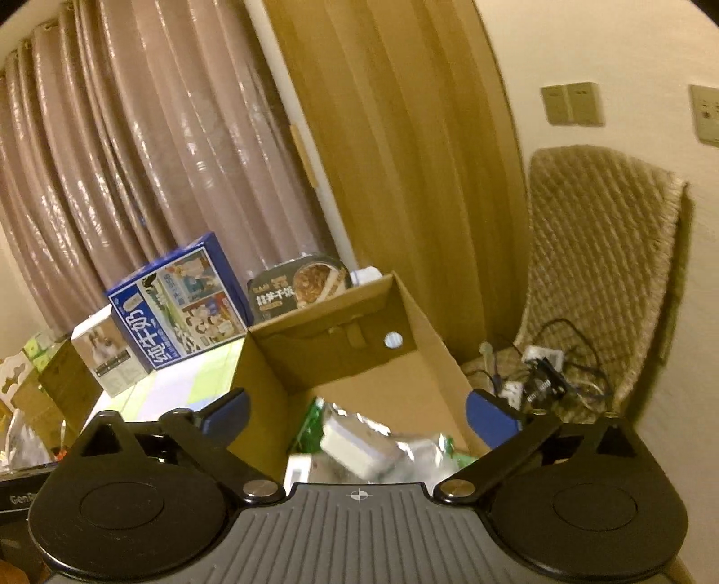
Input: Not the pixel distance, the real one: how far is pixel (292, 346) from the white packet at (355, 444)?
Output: approx. 0.215 m
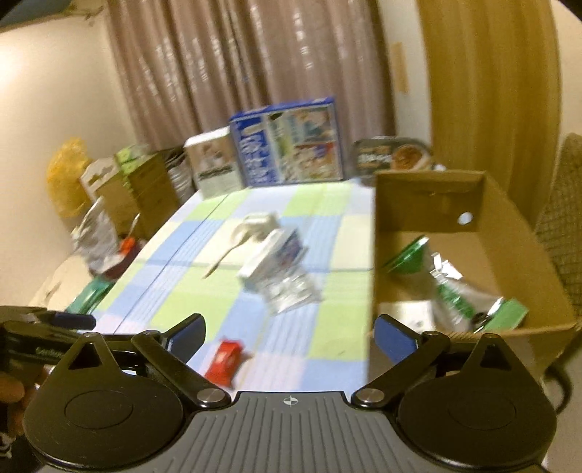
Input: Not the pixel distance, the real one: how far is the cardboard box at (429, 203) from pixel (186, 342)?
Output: approx. 0.462 m
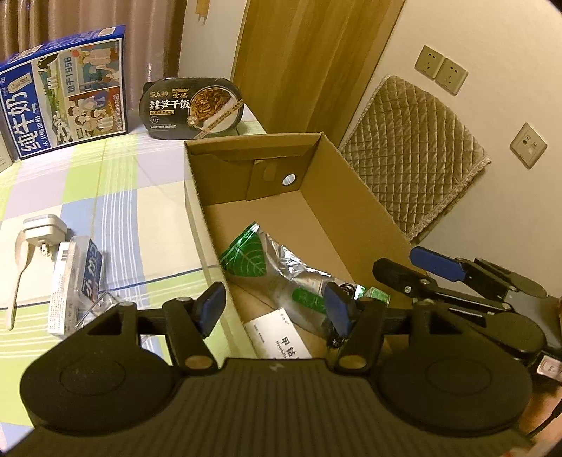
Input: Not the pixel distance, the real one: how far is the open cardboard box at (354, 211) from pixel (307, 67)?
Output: approx. 0.524 m
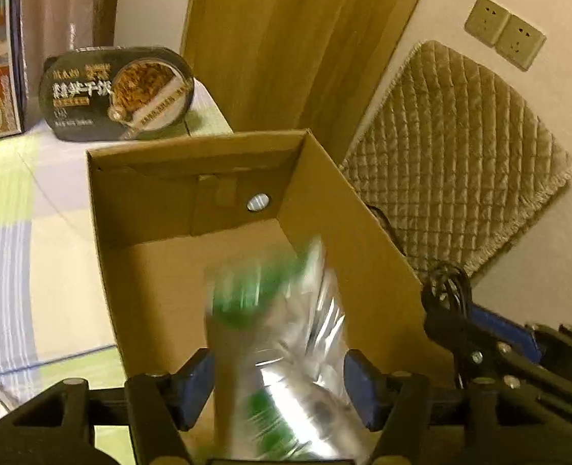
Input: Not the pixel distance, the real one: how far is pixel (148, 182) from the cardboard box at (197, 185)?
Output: approx. 0.048 m
